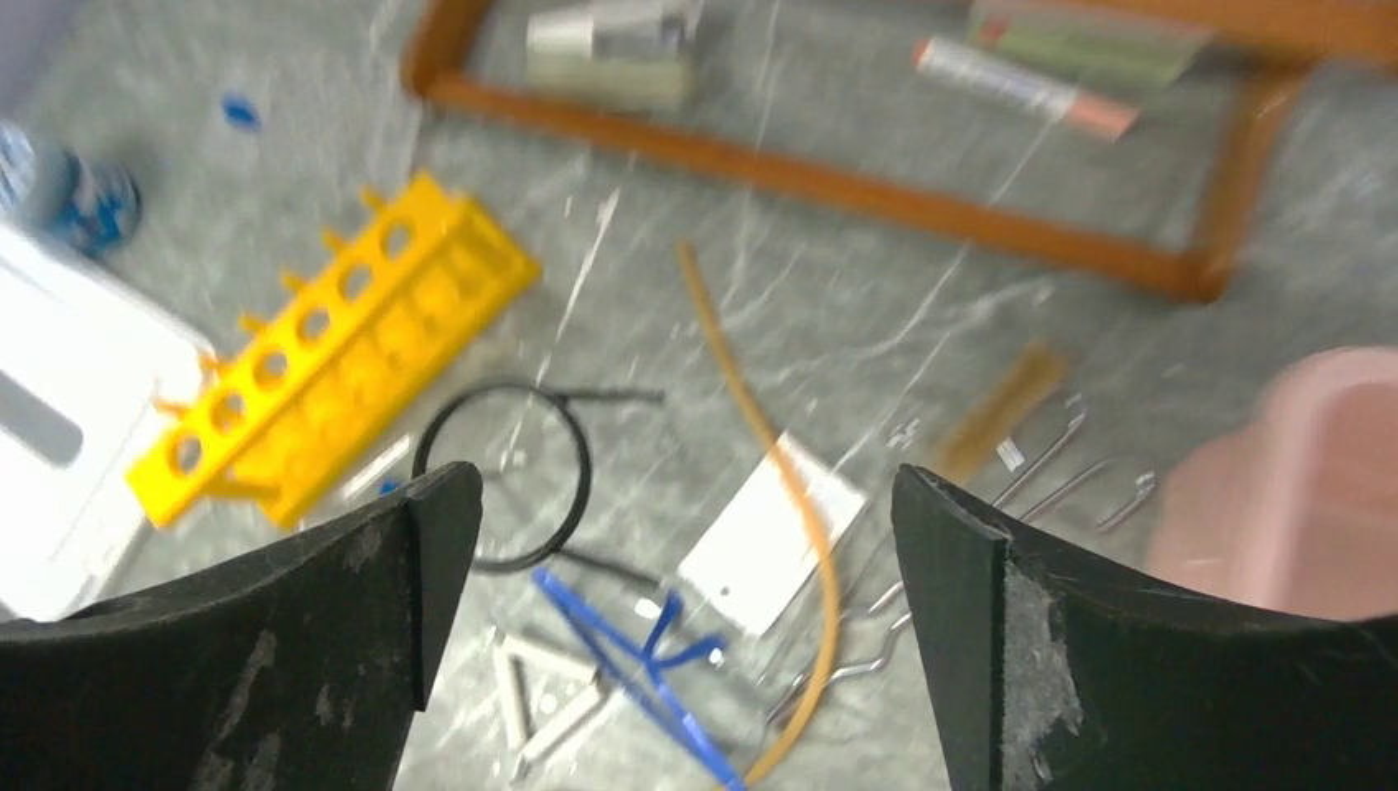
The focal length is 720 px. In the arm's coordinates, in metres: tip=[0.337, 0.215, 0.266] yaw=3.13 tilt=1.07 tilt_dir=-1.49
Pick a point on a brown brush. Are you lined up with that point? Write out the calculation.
Brown brush: at (1036, 374)
Where the gripper would land if it went straight down: (786, 514)
Gap right in the image ~ 0.136 m
Gap up in the image ~ 0.074 m
Image right, in the arm's axes = (cos(yaw), sin(yaw)) = (cos(3.13), sin(3.13)) = (-1.000, 0.012)
Image up, in the arm's axes = (-sin(yaw), cos(yaw)) = (-0.012, -1.000)
Move = gap right * image right + gap up * image up = 0.136 * (-1.000, 0.012) + 0.074 * (-0.012, -1.000) = (-0.137, -0.072) m
New position = tip + move = (0.337, 0.215) + (-0.137, -0.072) = (0.200, 0.143) m
Distance to move = sqrt((-0.137)**2 + (-0.072)**2) = 0.155 m
Lined up (within 0.02 m)? 0.155 >= 0.02, so no
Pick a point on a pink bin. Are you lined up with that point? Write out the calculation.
Pink bin: at (1278, 506)
Where the gripper would land if it went straight down: (786, 514)
Gap right in the image ~ 0.170 m
Gap up in the image ~ -0.003 m
Image right, in the arm's axes = (cos(yaw), sin(yaw)) = (cos(3.13), sin(3.13)) = (-1.000, 0.012)
Image up, in the arm's axes = (-sin(yaw), cos(yaw)) = (-0.012, -1.000)
Move = gap right * image right + gap up * image up = 0.170 * (-1.000, 0.012) + (-0.003) * (-0.012, -1.000) = (-0.170, 0.005) m
New position = tip + move = (0.337, 0.215) + (-0.170, 0.005) = (0.167, 0.220) m
Distance to move = sqrt((-0.170)**2 + 0.005**2) = 0.170 m
Lined up (within 0.02 m)? 0.170 >= 0.02, so no
